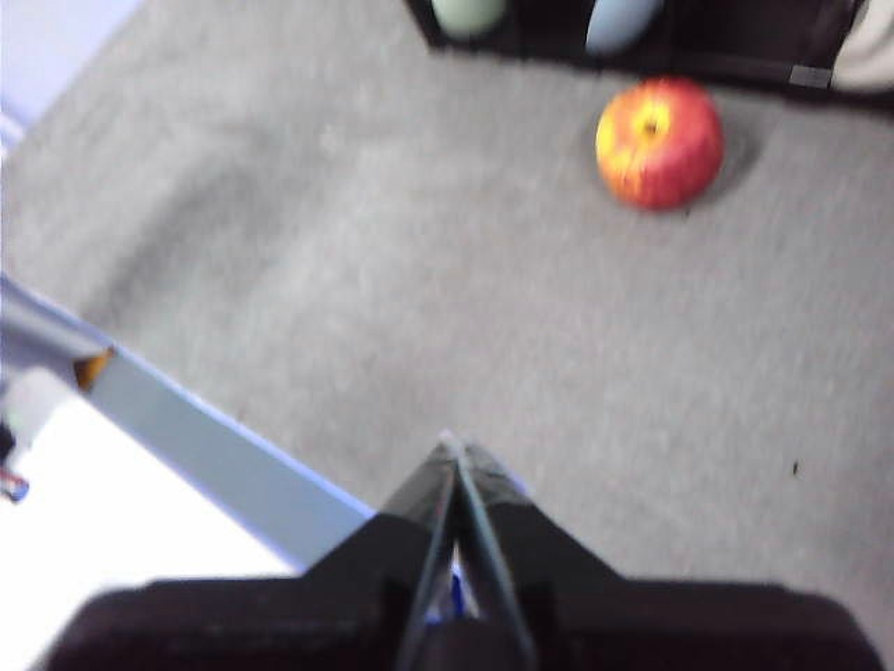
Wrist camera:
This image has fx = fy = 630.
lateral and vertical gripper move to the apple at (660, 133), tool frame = 113 mm right / 49 mm up.
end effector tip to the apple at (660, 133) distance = 280 mm.
